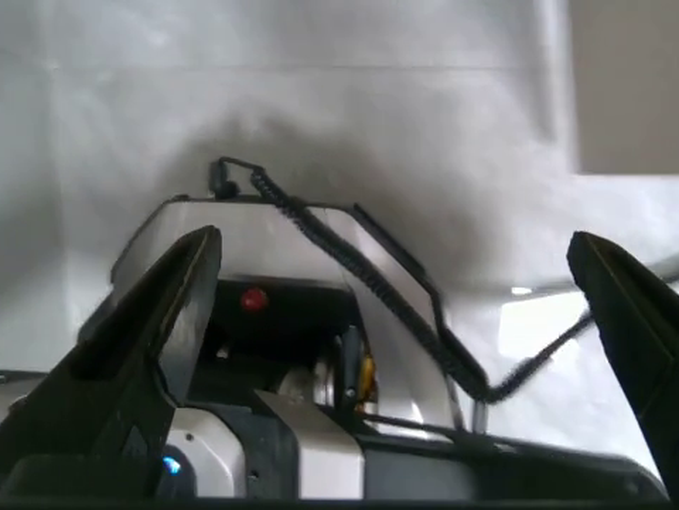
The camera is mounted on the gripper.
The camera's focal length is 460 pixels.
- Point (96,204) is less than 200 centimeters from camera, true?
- Yes
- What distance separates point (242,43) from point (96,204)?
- 41.6 centimeters
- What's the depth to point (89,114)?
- 88.3 centimeters
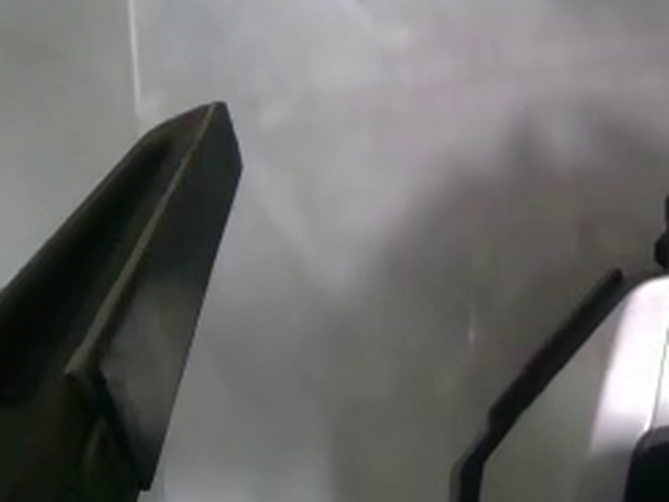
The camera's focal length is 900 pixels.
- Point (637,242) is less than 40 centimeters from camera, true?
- No
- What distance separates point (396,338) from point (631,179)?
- 24.7 centimeters
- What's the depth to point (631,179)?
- 74.9 centimeters
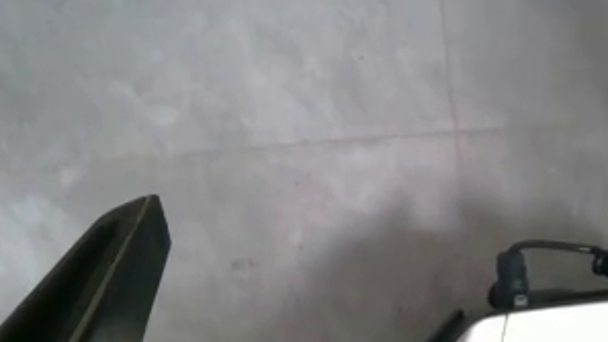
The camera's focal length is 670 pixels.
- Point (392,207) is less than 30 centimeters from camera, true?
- No
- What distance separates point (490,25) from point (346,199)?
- 27.3 centimeters
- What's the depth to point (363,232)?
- 76.5 centimeters
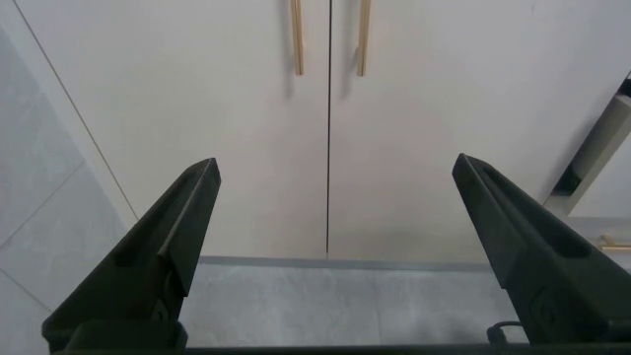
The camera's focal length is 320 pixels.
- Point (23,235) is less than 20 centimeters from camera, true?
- No
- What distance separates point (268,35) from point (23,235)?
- 46.2 centimeters
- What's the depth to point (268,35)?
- 42.0 centimeters
